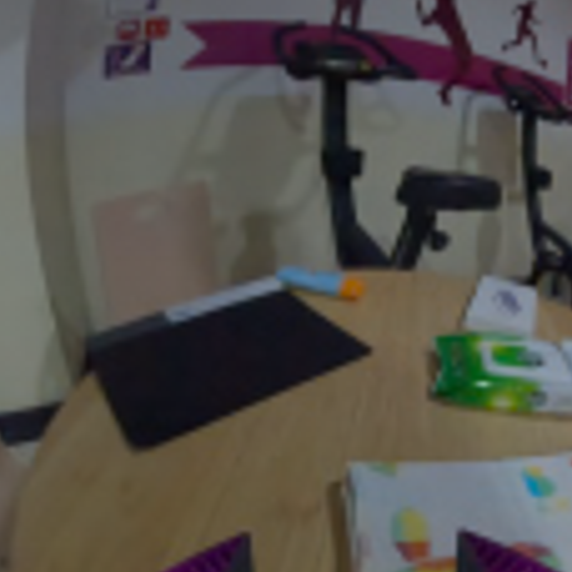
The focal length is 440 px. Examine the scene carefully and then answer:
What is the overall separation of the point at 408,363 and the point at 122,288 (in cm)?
103.1

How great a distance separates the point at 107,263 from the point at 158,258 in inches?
6.53

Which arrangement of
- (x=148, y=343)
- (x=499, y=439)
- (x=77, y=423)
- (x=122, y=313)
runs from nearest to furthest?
(x=499, y=439) → (x=77, y=423) → (x=148, y=343) → (x=122, y=313)

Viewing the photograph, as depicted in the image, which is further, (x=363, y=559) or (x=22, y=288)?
(x=22, y=288)

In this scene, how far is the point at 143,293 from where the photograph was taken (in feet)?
4.448

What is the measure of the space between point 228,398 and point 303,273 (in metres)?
0.332

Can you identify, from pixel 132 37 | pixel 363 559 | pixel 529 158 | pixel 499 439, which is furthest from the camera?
pixel 529 158

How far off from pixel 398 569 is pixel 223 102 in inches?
74.74

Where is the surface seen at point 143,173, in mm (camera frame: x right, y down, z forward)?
(-645, -522, 1853)

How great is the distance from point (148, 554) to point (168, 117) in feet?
5.944

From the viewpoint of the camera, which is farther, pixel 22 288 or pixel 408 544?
pixel 22 288

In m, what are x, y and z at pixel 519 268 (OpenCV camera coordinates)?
(1.523, -0.171, 2.632)

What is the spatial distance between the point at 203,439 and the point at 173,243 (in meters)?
1.029

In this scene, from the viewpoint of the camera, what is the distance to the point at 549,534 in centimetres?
26.6

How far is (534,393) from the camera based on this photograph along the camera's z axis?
425 mm

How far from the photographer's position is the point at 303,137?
198.2cm

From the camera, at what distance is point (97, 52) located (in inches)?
60.54

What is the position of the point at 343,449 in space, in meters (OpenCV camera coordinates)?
(0.053, 0.155, 0.398)

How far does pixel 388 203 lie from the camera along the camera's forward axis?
223.3 centimetres

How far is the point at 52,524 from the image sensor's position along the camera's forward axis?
308 millimetres

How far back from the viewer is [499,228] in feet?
8.081

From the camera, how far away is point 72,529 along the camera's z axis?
1.003 ft
